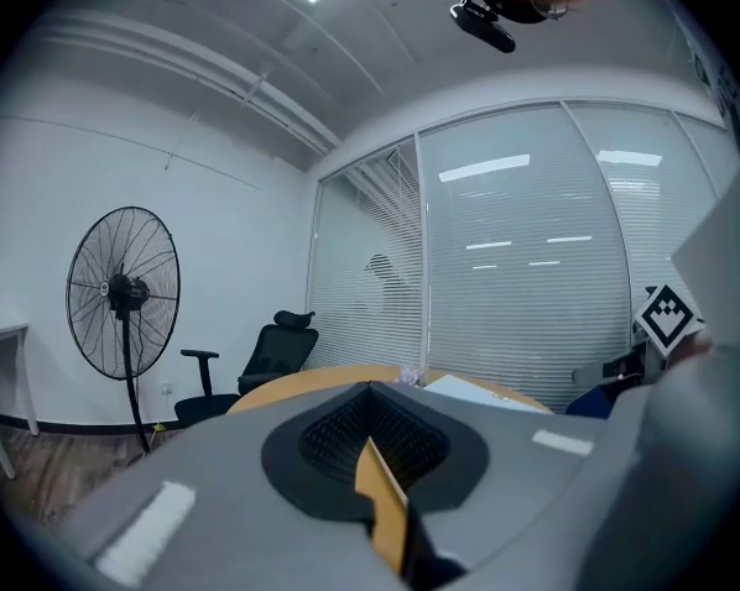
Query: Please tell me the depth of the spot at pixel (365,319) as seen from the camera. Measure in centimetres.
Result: 127.0
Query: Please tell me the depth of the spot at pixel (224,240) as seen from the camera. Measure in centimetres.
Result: 122.2
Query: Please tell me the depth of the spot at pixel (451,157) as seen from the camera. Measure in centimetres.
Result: 99.7
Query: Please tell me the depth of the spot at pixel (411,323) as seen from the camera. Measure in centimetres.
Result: 107.7
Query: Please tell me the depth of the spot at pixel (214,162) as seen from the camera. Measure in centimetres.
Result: 108.4
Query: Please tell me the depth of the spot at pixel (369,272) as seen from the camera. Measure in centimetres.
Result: 129.1
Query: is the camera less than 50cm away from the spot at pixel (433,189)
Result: no
